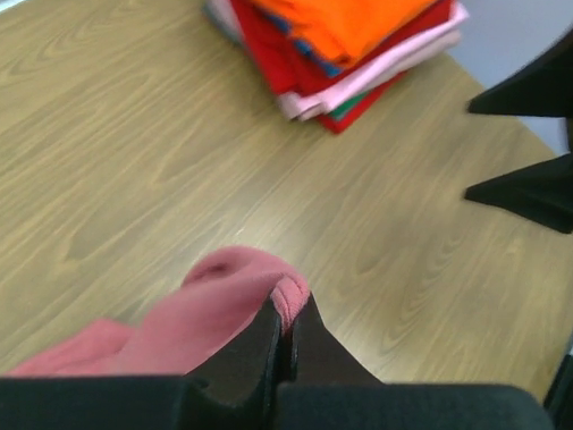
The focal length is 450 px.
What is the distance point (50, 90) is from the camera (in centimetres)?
45.2

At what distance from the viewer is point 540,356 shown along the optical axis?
493 millimetres

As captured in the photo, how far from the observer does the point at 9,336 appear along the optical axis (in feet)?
1.179

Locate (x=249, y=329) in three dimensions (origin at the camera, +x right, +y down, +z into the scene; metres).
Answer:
(-0.009, 0.028, 0.106)

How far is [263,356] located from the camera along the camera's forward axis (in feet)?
0.289

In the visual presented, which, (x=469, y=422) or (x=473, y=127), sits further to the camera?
(x=473, y=127)

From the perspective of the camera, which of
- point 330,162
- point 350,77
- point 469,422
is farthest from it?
point 330,162

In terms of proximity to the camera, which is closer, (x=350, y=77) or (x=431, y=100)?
(x=350, y=77)

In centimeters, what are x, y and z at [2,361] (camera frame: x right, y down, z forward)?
(-22.3, 11.5, 35.2)

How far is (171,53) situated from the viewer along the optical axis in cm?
50.8

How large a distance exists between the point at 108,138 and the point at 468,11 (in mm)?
516

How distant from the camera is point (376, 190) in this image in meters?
0.516

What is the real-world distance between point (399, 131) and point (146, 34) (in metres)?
0.316

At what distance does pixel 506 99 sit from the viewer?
0.359 m

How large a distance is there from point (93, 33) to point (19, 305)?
0.293m

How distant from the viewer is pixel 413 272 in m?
0.488

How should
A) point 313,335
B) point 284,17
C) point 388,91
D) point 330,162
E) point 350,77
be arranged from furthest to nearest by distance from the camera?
point 388,91 → point 330,162 → point 350,77 → point 284,17 → point 313,335

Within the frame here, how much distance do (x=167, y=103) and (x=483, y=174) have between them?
0.402m

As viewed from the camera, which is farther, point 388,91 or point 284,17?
point 388,91

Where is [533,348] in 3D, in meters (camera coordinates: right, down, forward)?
(0.290, 0.157, 0.494)

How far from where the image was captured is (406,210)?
51.8 cm

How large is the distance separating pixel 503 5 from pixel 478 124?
16.0 centimetres

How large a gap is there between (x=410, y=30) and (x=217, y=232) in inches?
12.01
